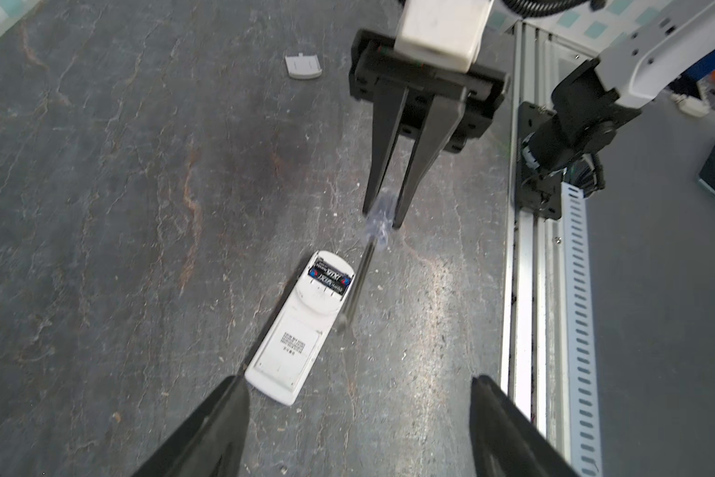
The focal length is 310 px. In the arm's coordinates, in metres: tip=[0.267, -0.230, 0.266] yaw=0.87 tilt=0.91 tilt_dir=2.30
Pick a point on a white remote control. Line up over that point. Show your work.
White remote control: pixel (280, 367)
Spot straight below the gripper: (308, 380)
Error right in the image ≈ -0.028 m
Error up in the image ≈ 0.012 m
Image right, in the arm's axes = (cos(yaw), sin(yaw)) = (cos(0.87), sin(0.87)) = (0.645, 0.764)
Image up, in the arm's axes = (-sin(yaw), cos(yaw)) = (-0.764, 0.645)
Move = error right × image right + error up × image up = -0.028 × (0.645, 0.764) + 0.012 × (-0.764, 0.645) = (-0.027, -0.014) m
Goal = tip + move = (0.267, -0.230) + (-0.027, -0.014) = (0.240, -0.244) m
Distance to move = √((-0.027)² + (-0.014)²) = 0.030 m
Lined up before the move (within 0.02 m)? 0.030 ≥ 0.02, so no
